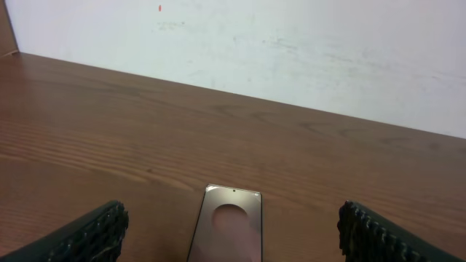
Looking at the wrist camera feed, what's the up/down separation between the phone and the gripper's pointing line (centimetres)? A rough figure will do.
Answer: Estimate: 15 cm down.
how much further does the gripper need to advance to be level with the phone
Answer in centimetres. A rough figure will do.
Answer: Still 11 cm.
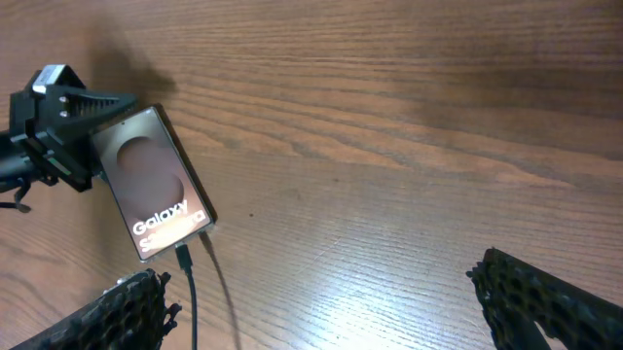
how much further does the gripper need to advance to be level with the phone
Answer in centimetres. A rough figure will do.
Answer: Still 22 cm.
